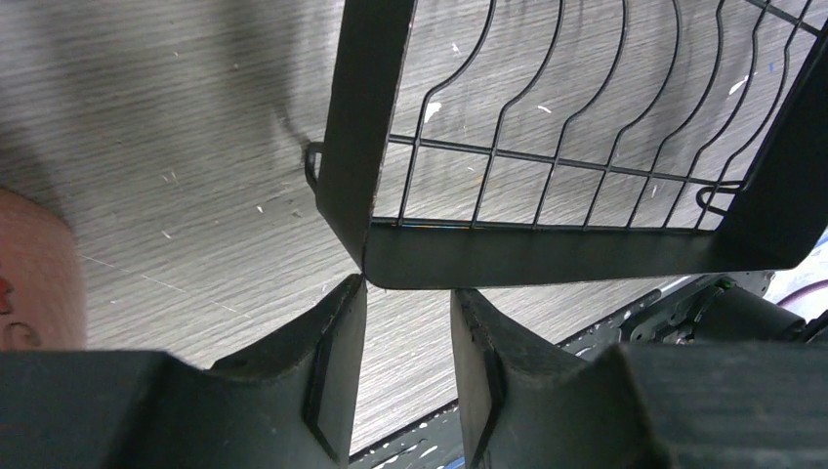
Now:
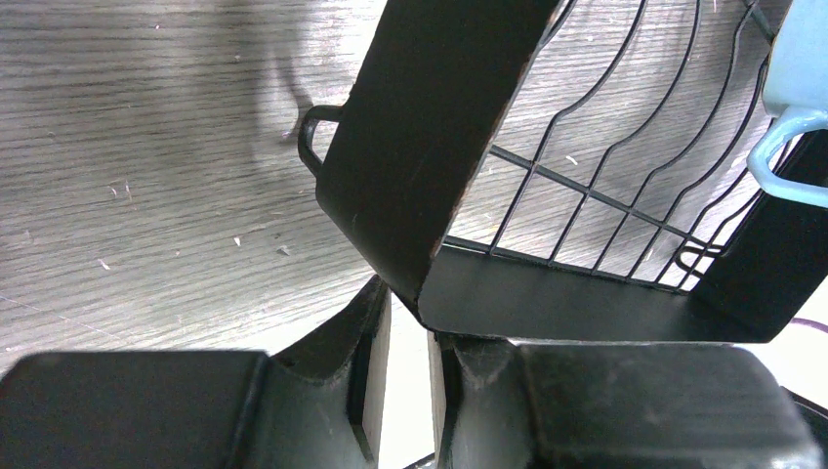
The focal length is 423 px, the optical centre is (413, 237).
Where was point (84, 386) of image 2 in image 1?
on the gripper
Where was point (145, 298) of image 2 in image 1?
[199, 259]
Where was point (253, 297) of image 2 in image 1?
[280, 254]
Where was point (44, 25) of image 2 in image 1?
[105, 66]
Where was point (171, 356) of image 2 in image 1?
on the gripper
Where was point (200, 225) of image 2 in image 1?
[230, 198]
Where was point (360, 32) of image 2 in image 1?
[327, 30]
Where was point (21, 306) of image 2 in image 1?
[117, 269]
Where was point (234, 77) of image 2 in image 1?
[237, 81]
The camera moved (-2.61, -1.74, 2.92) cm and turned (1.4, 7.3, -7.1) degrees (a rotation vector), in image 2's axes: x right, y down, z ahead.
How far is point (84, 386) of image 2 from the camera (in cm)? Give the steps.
Same point in image 1: it moves with the camera, so can't triangulate
Depth by eye: about 3.2 cm
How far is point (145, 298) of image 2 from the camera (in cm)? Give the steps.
Same point in image 1: (199, 259)
Lens distortion: small
Without the rotation = (199, 259) rotated by (-1.4, -7.3, 7.1) degrees = (124, 239)
Disparity in y = 239 - 298 = -59 px
Pixels from centre = 239 - 237 = 2 px
Depth = (focal length * move down - pixels from centre * move ahead) / disparity = (423 * (-1.74) - 2 * 2.92) / (-59) = (-736.02 - 5.84) / (-59) = -741.86 / (-59) = 12.6 cm
